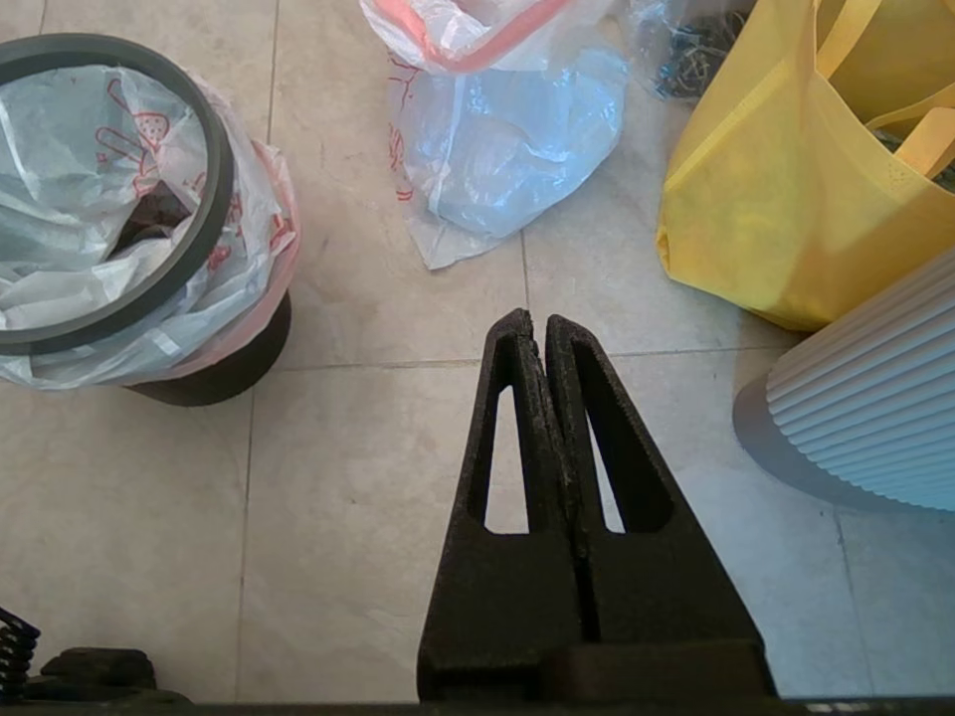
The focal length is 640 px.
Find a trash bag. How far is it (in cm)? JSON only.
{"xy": [522, 90], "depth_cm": 62.2}
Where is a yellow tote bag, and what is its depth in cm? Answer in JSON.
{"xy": [805, 215], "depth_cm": 53.3}
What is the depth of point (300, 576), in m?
0.612
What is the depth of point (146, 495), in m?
0.640
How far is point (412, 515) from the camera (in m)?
0.651
